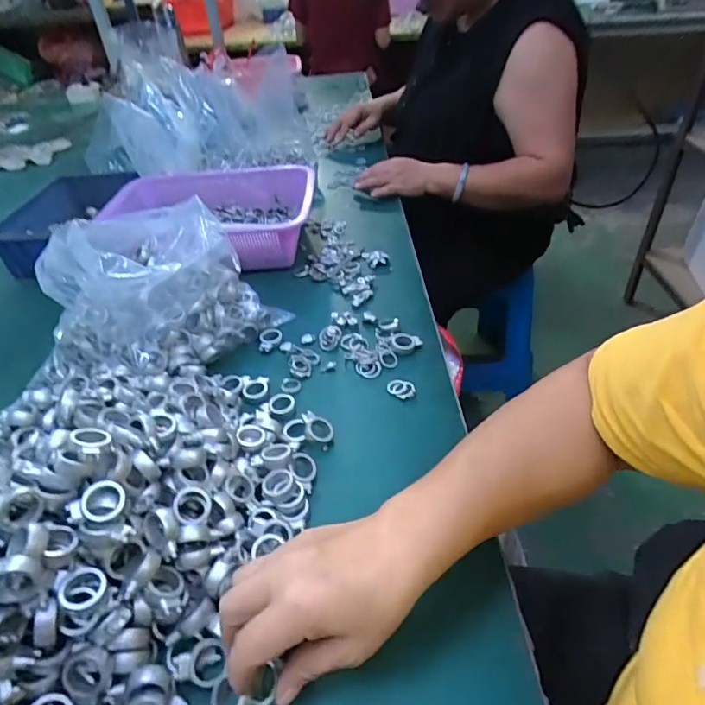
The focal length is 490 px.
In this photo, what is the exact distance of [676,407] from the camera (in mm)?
254

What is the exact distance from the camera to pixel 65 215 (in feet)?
2.670

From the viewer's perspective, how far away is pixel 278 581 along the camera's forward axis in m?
0.271

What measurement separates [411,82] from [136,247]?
0.556 metres

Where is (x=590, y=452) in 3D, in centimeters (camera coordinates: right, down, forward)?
(15.6, 6.5, 32.0)

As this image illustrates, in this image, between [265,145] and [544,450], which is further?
[265,145]

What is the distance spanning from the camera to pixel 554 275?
1.609 metres

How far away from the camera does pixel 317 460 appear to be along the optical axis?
445 mm

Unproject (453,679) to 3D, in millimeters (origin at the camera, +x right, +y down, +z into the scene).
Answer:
(61, 199, 298)

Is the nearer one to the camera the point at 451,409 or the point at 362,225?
the point at 451,409

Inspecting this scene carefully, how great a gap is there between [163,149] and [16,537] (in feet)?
2.326

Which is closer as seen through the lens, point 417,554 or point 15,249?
point 417,554

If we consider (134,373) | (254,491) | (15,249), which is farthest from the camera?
(15,249)

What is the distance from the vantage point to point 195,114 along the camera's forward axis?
842mm

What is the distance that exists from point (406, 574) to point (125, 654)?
0.586ft

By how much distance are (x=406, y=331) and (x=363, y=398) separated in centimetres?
10.6

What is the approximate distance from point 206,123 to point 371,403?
639 millimetres

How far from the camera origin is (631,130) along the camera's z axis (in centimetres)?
170.3

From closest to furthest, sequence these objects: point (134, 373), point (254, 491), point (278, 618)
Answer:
1. point (278, 618)
2. point (254, 491)
3. point (134, 373)

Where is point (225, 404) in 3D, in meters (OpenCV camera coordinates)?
(-0.123, 0.051, 0.475)

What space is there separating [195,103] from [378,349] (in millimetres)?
581

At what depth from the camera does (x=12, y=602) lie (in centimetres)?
27.1

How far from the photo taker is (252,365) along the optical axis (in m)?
0.539
